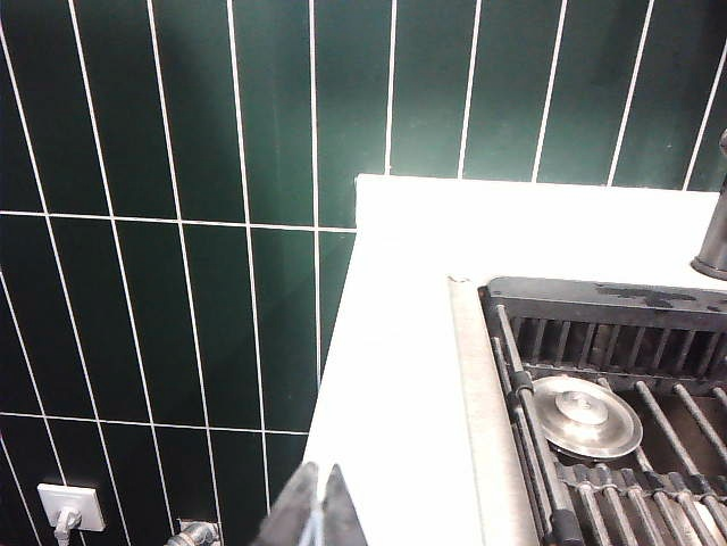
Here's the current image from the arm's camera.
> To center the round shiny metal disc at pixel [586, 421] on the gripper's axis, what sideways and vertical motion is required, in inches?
right by 6.3 inches, down by 7.6 inches
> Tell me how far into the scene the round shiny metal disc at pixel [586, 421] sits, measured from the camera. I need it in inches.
14.7 inches
